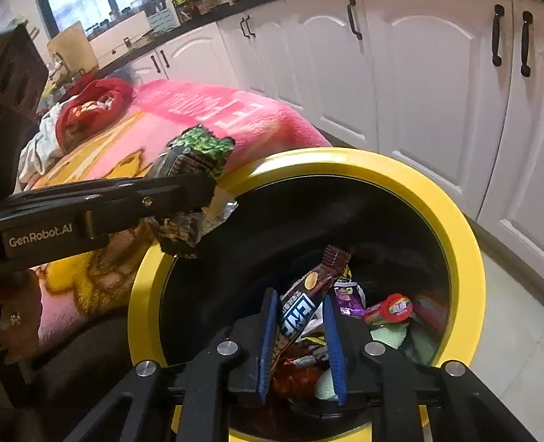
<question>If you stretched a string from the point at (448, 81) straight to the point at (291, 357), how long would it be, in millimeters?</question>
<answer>617 mm</answer>
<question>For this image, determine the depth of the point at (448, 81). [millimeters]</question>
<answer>432 mm</answer>
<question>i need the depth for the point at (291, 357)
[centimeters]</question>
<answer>32.2 cm</answer>
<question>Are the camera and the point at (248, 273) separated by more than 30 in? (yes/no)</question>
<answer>no</answer>
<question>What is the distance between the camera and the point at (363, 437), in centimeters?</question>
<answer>9.3 cm</answer>
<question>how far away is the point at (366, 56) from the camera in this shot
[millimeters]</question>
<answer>609 mm</answer>
